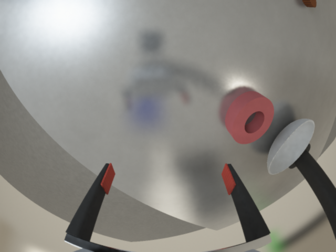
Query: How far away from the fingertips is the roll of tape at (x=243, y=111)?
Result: 10.1 centimetres.
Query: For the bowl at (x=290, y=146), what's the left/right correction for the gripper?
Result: 26.7 centimetres to the right.
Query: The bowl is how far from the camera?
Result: 21.0 centimetres.
